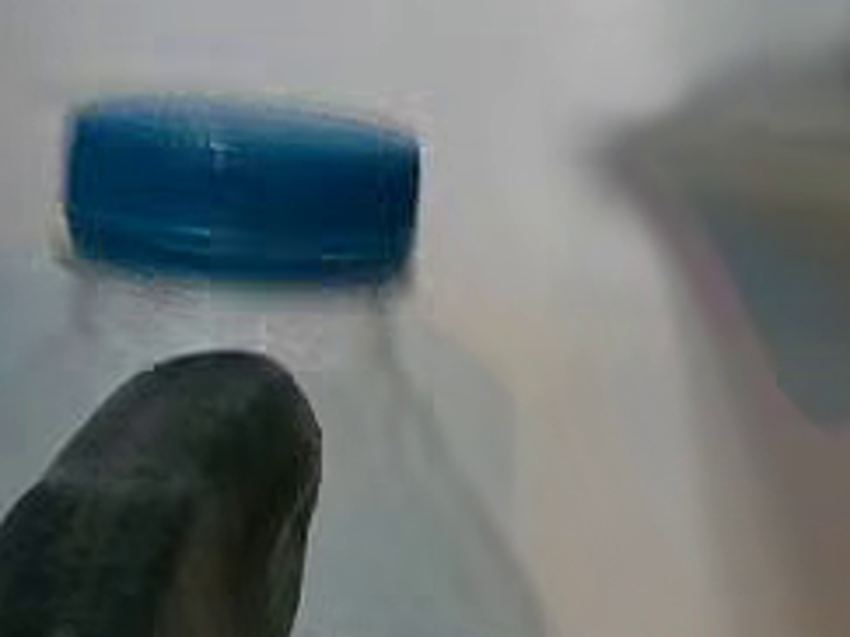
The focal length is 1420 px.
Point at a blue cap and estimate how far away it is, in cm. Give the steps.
Location: (222, 190)
Edge pixels: (69, 178), (414, 201)
Size in pixels = sqrt((414 - 69)^2 + (201 - 178)^2) = 346 px
Actual size ≈ 2.9 cm
Distance = focal length * actual size / size in pixels = 1420 * 2.9 / 346 = 11.9 cm
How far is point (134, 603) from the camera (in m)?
0.066
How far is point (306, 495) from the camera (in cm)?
9.7
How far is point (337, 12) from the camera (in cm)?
17.0
